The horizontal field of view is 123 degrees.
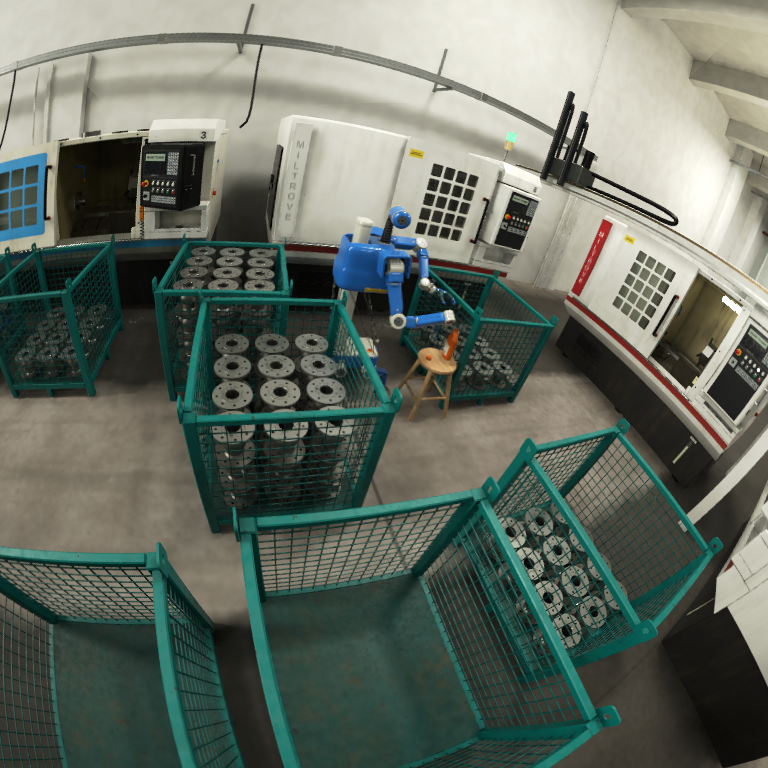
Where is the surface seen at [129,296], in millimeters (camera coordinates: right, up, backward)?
(-2466, 848, -2786)

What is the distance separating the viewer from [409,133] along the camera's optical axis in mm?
4132

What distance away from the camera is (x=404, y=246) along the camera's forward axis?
2.42 metres

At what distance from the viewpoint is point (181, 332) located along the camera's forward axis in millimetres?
2025

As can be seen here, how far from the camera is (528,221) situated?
10.522 ft

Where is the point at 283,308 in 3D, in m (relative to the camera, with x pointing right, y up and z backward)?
(-0.589, 0.442, -2.009)

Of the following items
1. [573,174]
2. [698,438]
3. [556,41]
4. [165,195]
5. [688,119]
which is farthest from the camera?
[688,119]

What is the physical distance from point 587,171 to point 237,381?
400.2 cm

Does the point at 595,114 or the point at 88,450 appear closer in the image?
the point at 88,450

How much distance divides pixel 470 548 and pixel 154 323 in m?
3.13

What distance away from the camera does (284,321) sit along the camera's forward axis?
206.7cm

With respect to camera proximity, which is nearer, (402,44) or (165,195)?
(165,195)

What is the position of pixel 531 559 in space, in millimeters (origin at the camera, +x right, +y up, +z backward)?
(751, -894, -1566)

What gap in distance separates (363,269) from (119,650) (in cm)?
234.6

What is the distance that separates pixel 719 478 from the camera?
9.911 ft

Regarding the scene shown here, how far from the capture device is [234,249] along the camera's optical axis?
2.43 m

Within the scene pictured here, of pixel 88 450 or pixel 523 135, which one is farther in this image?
pixel 523 135

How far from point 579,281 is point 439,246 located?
182.4 cm

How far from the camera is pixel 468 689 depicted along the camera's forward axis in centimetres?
112.7

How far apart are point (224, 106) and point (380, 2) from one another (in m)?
2.45

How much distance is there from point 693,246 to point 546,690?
11.311 ft

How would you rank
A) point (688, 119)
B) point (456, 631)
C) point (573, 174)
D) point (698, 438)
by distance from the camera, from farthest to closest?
point (688, 119) → point (573, 174) → point (698, 438) → point (456, 631)

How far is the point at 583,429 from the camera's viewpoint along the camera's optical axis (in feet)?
10.14
